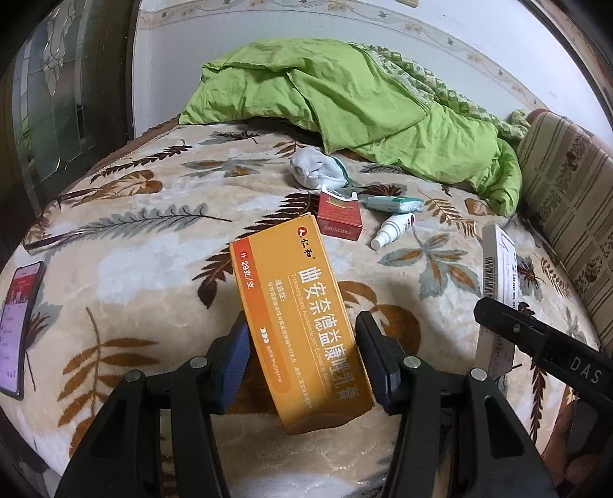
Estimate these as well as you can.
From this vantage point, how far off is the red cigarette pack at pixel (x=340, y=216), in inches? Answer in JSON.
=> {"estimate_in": 10.9}
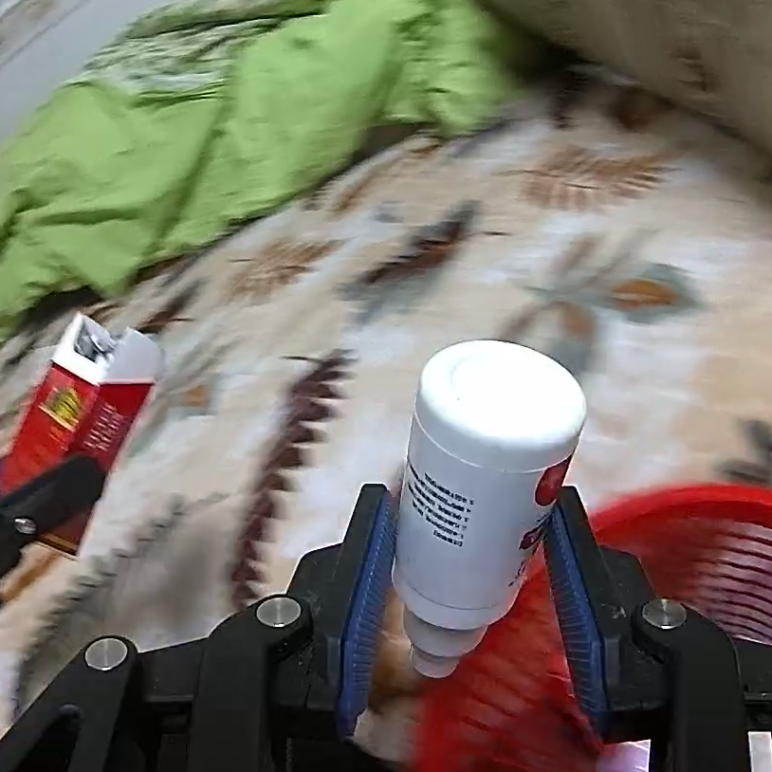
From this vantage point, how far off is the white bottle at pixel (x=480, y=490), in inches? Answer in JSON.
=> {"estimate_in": 4.0}
